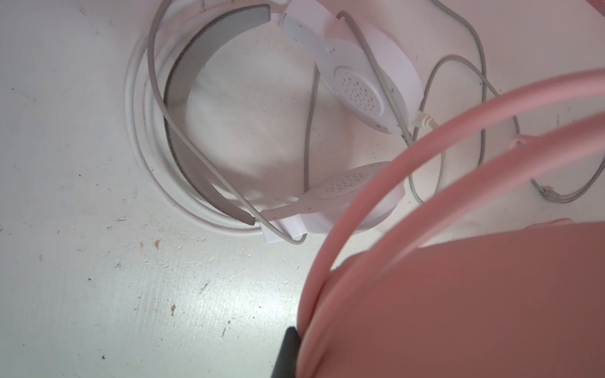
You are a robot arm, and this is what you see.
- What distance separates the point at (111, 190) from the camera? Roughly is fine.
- Around 8 inches.
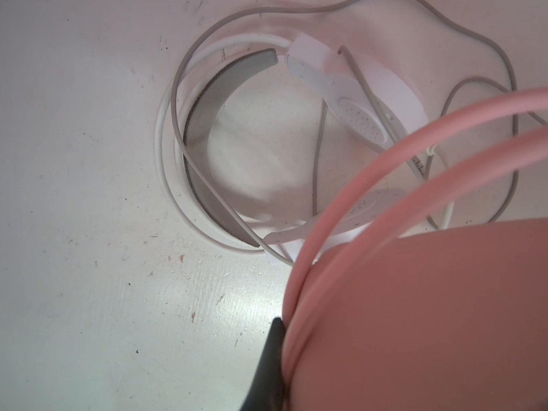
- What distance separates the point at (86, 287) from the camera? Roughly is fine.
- Around 10 inches.
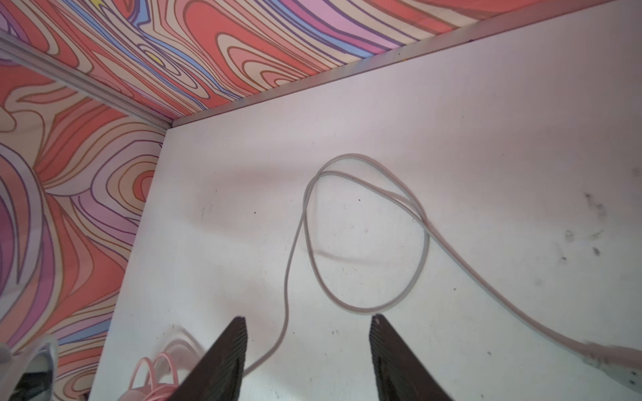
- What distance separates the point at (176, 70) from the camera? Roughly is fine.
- Around 18 inches.
